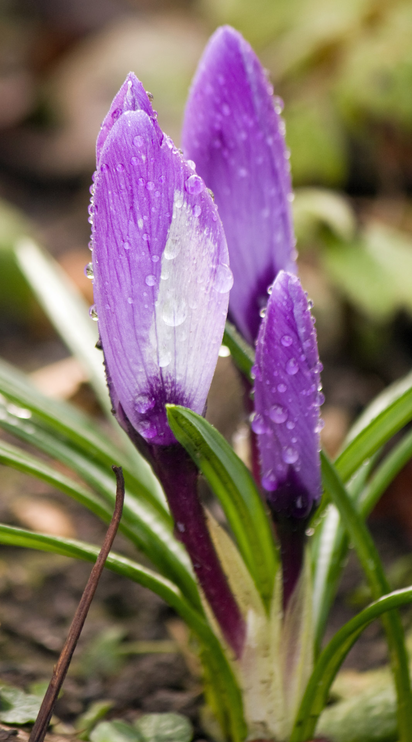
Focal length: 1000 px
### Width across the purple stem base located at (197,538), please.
4 millimetres

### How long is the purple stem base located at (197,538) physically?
32 millimetres

